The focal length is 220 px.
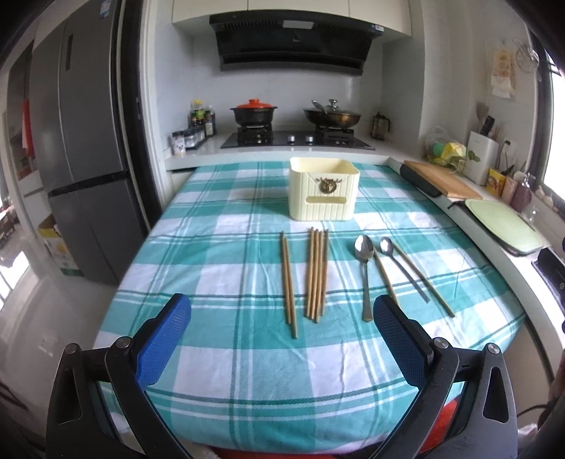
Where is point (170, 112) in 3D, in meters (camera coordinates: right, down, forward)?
(-0.533, -0.584, 0.837)

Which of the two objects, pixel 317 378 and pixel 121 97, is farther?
pixel 121 97

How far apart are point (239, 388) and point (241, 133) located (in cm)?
108.4

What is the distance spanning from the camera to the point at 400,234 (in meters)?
0.49

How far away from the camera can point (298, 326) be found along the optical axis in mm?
300

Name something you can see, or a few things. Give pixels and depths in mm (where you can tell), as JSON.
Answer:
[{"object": "cream utensil holder", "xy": [323, 193], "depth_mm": 490}, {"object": "wok", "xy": [331, 114], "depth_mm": 939}, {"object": "fridge", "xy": [81, 141]}, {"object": "red-lidded pot", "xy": [253, 112], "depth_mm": 967}]

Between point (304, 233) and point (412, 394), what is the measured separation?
39.1cm

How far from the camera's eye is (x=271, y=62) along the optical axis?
1.00 meters

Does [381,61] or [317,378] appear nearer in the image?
[317,378]

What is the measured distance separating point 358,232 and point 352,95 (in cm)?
120.9

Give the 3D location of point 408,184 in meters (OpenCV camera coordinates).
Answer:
(0.520, -0.198, 0.761)

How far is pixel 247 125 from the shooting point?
1.03 metres

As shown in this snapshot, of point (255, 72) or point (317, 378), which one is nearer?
point (317, 378)

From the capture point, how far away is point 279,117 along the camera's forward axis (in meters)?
1.29

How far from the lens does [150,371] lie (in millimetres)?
64

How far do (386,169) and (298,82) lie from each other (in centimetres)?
81.8

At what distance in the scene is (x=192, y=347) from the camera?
0.26 m

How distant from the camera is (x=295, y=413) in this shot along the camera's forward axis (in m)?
0.19
